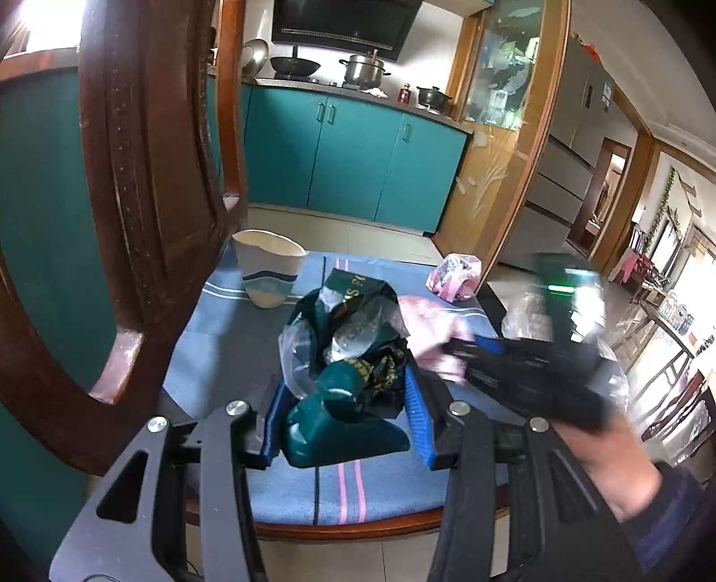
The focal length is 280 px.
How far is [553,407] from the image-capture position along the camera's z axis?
119 millimetres

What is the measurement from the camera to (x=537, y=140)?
2.759ft

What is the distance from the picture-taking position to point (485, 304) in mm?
1303

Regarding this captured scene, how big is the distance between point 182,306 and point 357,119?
4.886 feet

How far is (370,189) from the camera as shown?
1.599 meters

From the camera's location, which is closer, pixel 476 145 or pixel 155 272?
pixel 155 272

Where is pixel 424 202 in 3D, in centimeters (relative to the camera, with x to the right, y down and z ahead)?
(50.4, -55.2, 166.9)

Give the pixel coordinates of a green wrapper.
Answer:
(345, 358)

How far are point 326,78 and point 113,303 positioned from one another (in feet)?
6.247

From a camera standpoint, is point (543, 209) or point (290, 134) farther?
point (543, 209)

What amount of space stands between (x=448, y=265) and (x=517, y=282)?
161.2 centimetres

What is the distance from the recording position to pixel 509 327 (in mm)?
344

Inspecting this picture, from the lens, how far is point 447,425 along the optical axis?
7.2 cm

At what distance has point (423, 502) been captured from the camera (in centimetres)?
17.3

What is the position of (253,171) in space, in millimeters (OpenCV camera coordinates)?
(-557, -696, 1468)

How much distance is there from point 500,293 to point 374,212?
935 millimetres

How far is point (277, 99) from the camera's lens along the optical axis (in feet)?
4.003

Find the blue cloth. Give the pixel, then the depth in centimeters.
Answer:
[233, 340], 28.9 centimeters

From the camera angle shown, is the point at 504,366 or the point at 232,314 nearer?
the point at 504,366
